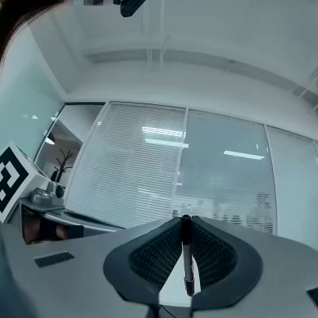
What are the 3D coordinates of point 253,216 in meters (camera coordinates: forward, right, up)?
(0.886, 0.847, -0.566)

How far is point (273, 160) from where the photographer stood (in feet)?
3.414

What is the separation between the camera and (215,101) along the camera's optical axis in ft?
4.722

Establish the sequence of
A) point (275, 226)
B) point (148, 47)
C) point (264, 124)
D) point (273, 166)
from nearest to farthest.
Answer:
point (275, 226) < point (273, 166) < point (264, 124) < point (148, 47)

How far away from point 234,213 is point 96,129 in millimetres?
1760

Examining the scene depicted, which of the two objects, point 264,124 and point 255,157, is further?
point 264,124

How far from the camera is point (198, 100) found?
147.1 cm

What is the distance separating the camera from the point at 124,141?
136.7 centimetres

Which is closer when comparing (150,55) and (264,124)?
(264,124)

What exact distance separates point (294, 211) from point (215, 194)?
967mm

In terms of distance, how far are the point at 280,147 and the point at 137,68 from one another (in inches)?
100.01

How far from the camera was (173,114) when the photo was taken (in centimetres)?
143.8

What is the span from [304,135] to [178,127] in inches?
78.52

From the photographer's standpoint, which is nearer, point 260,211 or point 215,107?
point 260,211

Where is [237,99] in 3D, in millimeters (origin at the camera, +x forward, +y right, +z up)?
(1421, 1093, 870)

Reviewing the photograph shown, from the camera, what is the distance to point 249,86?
152.4 cm

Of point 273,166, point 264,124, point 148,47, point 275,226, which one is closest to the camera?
point 275,226

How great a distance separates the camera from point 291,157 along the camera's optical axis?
100.7 cm

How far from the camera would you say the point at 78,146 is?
1581 millimetres

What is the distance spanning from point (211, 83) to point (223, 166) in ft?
4.359

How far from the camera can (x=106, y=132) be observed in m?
1.446

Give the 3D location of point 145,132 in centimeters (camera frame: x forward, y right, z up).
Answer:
(137.9, -15.4, 29.2)

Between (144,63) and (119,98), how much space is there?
3.249 ft
